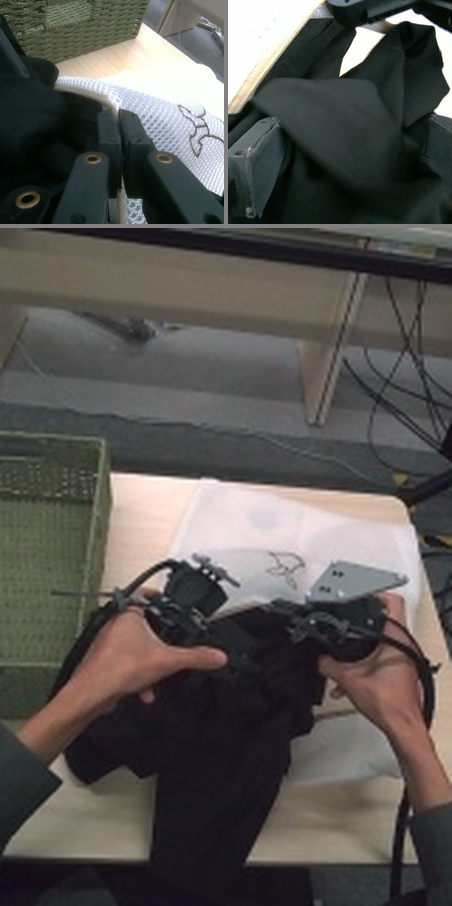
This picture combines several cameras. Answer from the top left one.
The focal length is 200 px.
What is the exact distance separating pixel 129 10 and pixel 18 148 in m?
0.364

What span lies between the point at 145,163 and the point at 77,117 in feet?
0.271

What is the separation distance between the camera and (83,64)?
367 millimetres

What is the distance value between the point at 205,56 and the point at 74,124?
1874mm

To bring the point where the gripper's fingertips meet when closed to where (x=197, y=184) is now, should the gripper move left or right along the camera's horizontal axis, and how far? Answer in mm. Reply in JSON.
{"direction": "right", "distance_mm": 24}

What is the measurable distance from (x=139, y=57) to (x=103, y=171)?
0.382 m

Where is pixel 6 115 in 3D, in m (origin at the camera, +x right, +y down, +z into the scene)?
(-0.055, 0.002, 0.101)

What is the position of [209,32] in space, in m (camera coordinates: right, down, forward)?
(0.944, -0.777, 2.039)

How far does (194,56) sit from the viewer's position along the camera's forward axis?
1.723 metres

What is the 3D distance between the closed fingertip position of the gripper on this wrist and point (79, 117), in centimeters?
3.9

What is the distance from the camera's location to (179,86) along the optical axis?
1.261 ft

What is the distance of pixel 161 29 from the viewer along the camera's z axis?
67.32 inches

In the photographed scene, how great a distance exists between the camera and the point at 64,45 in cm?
33.3

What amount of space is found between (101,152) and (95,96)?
0.183 ft

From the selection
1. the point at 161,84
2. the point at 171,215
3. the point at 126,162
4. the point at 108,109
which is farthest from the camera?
the point at 161,84

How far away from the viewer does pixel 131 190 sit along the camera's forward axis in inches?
3.12

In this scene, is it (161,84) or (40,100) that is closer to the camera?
(40,100)

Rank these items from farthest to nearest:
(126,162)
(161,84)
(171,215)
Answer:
(161,84) → (126,162) → (171,215)

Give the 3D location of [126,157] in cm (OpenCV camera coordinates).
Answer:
(0.6, 1.8, 8.1)

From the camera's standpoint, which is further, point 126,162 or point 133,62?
point 133,62

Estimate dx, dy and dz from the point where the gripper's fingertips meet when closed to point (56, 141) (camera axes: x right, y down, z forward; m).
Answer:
(-0.036, 0.012, 0.015)

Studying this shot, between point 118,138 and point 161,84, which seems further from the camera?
point 161,84

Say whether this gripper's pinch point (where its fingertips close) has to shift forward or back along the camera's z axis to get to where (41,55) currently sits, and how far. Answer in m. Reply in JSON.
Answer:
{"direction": "forward", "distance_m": 0.205}

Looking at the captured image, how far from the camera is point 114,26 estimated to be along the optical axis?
1.257 ft

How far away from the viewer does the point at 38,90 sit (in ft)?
0.396

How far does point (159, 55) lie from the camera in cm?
43.9

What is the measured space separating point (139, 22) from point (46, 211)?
43.9 centimetres
